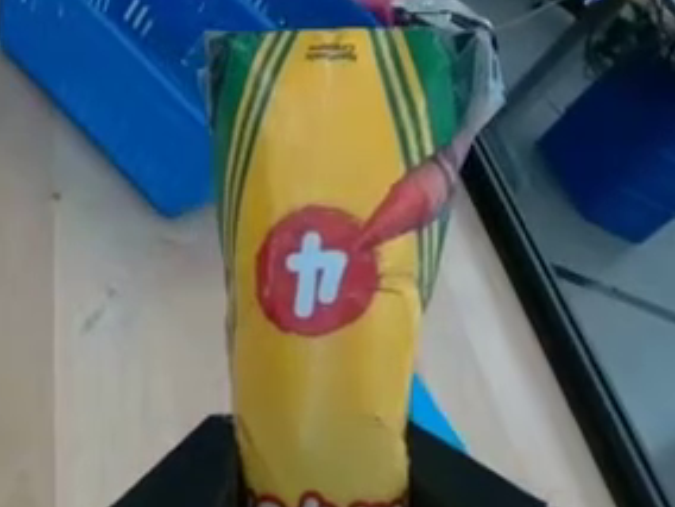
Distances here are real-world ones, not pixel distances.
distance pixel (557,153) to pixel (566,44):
0.57m
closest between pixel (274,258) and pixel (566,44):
Pixel (274,258)
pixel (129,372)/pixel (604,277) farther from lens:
Pixel (604,277)
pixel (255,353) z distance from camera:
0.09m
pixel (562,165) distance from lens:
3.46m
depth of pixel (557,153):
3.50m
